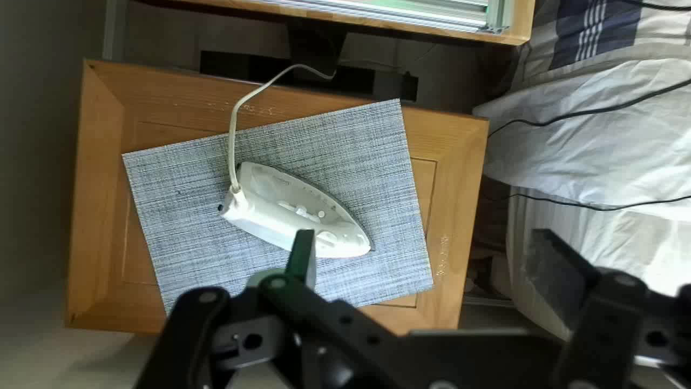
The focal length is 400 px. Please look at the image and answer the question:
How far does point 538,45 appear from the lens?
2.833 feet

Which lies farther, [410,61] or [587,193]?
[410,61]

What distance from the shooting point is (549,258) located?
0.14 metres

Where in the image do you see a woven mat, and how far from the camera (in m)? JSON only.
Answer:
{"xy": [361, 151], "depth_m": 0.649}

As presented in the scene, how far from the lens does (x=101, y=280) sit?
2.091ft

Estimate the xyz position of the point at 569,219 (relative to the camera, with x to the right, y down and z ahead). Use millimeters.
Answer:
(429, 44, 767)

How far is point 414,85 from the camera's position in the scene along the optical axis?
1.26 meters

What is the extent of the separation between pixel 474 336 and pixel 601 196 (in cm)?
75.2

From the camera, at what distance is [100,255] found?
2.069ft

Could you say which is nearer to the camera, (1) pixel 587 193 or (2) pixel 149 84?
(2) pixel 149 84

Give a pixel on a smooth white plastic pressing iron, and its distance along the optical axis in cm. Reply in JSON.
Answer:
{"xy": [296, 209], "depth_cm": 55.9}

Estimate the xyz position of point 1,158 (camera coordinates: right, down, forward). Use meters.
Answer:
(-0.643, -0.073, 0.737)

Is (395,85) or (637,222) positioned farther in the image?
(395,85)

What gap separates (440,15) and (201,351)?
1.729ft

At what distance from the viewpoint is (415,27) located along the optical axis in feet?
1.78

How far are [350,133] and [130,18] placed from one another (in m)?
0.99

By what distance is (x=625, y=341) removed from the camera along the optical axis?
0.281 feet

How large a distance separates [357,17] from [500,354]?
0.53m

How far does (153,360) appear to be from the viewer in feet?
0.28
